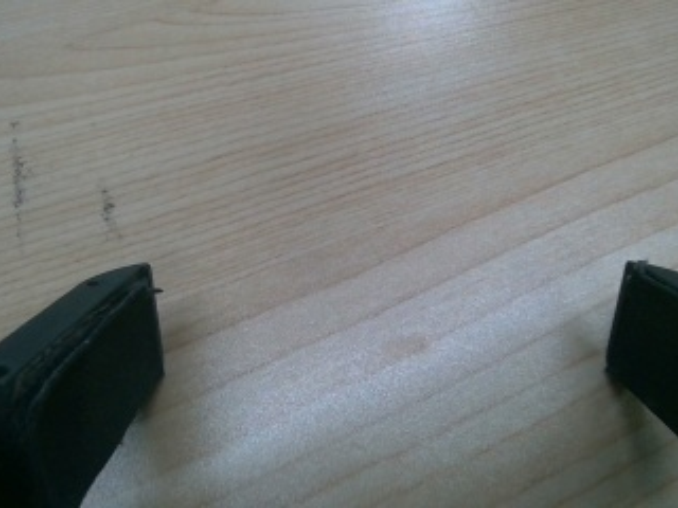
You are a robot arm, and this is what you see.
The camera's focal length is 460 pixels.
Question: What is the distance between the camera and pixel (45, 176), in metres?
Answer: 0.119 metres.

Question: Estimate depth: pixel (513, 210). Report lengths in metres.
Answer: 0.113 metres.

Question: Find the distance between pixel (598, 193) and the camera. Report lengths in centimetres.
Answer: 11.4 centimetres.

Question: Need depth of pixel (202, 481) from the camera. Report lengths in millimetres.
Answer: 87 millimetres.

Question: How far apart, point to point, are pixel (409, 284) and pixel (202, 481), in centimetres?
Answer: 5.9 centimetres.

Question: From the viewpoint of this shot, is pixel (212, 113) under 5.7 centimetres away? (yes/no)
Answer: No.

